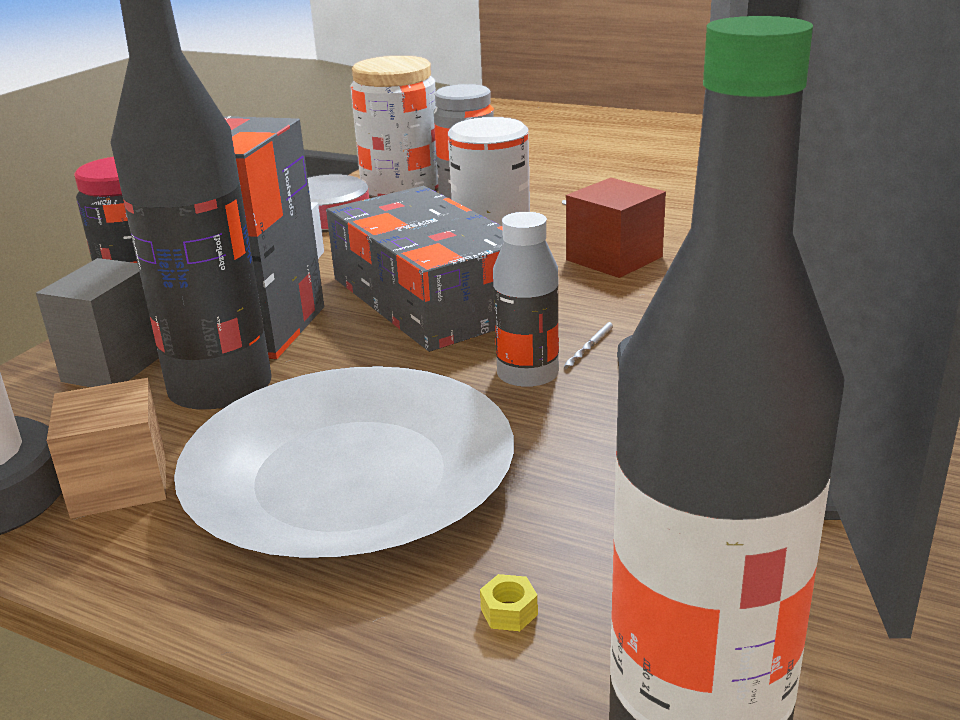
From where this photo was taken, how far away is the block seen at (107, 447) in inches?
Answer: approximately 22.8 inches
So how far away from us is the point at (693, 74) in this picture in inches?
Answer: approximately 51.1 inches
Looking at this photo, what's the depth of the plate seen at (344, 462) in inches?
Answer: approximately 24.7 inches
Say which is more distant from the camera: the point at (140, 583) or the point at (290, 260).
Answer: the point at (290, 260)
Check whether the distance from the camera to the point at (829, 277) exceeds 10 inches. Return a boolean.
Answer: true
